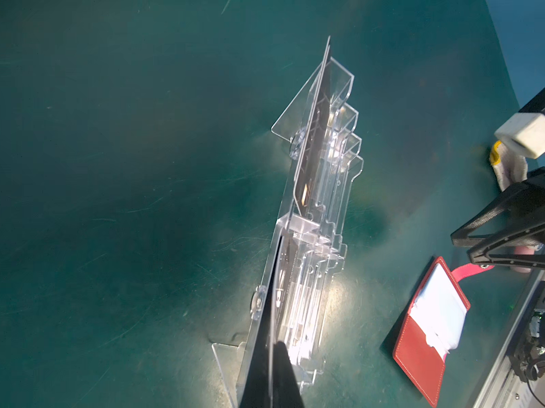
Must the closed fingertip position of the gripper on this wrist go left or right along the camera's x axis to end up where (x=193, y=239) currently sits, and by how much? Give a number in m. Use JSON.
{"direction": "left", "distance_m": 0.066}

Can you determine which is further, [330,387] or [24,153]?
[330,387]

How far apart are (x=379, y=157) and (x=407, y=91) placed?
0.113m

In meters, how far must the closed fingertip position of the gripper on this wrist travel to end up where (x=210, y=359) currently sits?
0.128

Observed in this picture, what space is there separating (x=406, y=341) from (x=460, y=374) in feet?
0.472

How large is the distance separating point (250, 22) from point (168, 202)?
0.611ft

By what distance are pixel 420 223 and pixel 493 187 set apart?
21.3cm

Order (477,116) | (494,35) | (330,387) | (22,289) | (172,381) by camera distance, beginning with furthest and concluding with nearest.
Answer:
(494,35) > (477,116) > (330,387) > (172,381) > (22,289)

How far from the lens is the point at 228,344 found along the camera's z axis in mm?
195

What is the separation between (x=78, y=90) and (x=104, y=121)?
25 mm

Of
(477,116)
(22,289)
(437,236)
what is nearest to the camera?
(22,289)

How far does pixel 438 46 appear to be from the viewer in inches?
14.66

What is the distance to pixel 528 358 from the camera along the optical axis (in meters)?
0.403

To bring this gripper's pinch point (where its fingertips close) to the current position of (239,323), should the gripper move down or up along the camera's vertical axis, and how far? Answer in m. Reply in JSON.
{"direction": "down", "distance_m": 0.046}

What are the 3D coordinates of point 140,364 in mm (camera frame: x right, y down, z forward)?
(-101, 115, 166)

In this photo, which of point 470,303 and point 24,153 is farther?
point 470,303

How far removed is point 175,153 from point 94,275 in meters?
0.104

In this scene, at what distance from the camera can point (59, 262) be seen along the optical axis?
153 millimetres

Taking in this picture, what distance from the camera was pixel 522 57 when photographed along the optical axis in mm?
477

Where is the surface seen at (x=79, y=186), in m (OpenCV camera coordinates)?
(-0.138, -0.012, 0.163)

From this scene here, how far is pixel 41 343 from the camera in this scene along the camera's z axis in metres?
0.145

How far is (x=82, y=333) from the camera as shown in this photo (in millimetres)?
154

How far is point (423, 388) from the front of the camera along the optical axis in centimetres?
28.1

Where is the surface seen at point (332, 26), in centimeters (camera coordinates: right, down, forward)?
(7.1, -19.6, 28.1)

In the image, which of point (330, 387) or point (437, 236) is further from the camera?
point (437, 236)

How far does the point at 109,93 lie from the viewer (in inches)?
6.95

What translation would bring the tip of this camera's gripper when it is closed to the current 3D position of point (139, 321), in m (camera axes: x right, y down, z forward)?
(-0.100, 0.029, 0.076)
